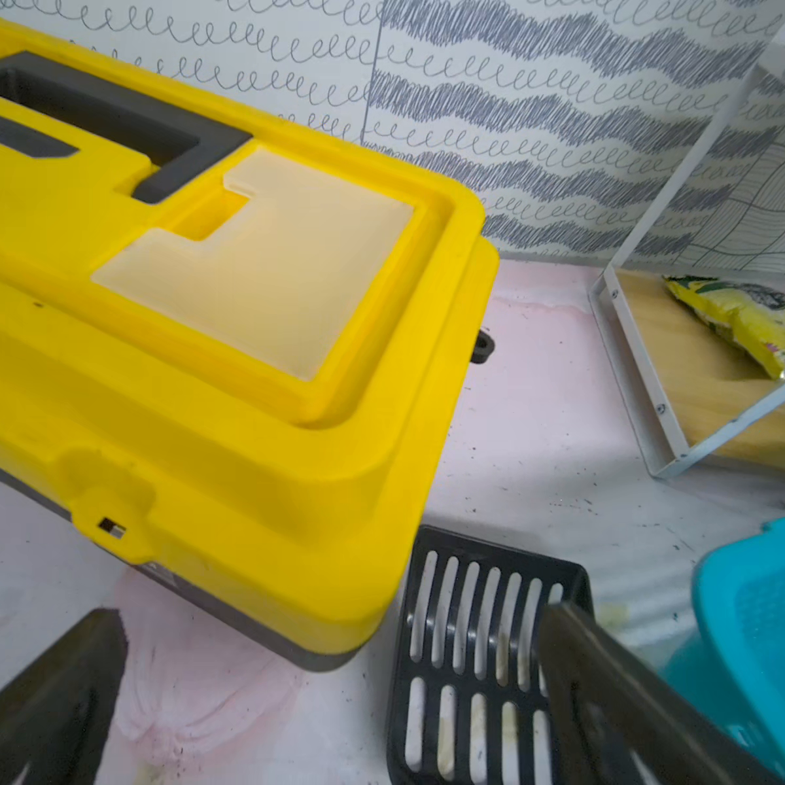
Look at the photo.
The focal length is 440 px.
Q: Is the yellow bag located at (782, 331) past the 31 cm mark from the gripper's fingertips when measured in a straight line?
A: yes
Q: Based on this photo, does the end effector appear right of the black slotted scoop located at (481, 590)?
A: no
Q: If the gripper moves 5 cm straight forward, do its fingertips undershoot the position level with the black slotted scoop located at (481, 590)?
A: yes
